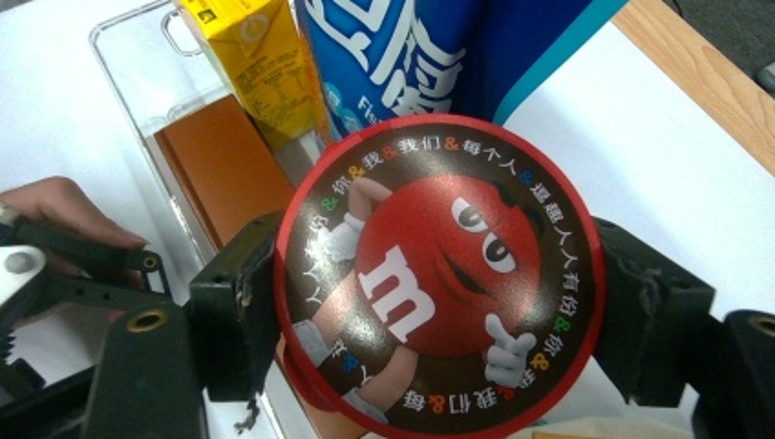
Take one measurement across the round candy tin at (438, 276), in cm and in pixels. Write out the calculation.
True span ≈ 6.6 cm
Endpoints: (275, 276), (602, 276)
Apparent span = 602 - 275 = 327 px
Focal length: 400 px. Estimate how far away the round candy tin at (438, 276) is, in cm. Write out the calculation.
Depth = focal length · true span / apparent span = 400 · 6.6 / 327 = 8.1 cm
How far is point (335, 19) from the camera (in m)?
0.134
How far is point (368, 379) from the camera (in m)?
0.077
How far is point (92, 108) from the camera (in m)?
0.285
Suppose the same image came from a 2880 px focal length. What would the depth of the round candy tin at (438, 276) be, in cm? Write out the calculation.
Depth = focal length · true span / apparent span = 2880 · 6.6 / 327 = 58.1 cm
